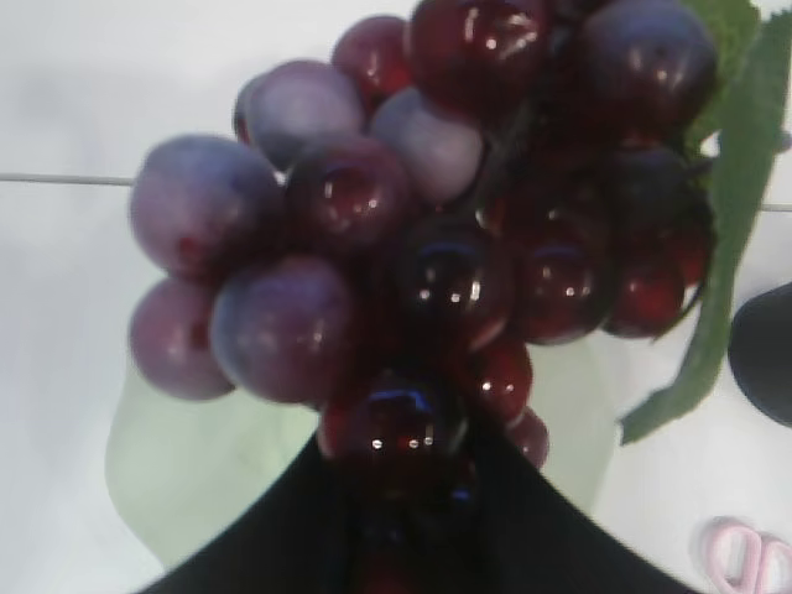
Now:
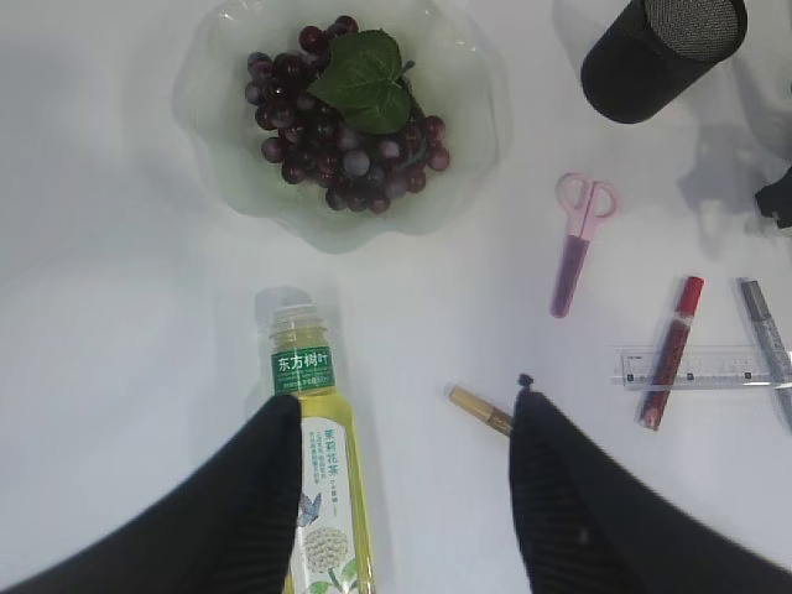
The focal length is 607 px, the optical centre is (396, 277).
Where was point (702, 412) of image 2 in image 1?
out of view
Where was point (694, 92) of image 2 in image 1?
out of view
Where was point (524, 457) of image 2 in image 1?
on the gripper
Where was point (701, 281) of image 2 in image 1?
out of view
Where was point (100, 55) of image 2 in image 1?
[1, 296]
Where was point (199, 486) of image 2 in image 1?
on the gripper
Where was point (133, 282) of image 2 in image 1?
out of view
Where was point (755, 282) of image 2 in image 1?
out of view
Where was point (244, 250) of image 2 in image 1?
out of view
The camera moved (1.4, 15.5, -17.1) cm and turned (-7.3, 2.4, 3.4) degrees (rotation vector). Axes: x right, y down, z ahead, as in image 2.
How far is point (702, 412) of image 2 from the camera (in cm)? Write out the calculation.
In image 1: out of view, so can't triangulate
Estimated depth ~ 49.0 cm
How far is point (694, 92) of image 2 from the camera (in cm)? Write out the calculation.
In image 1: out of view, so can't triangulate
Estimated depth ~ 54.8 cm
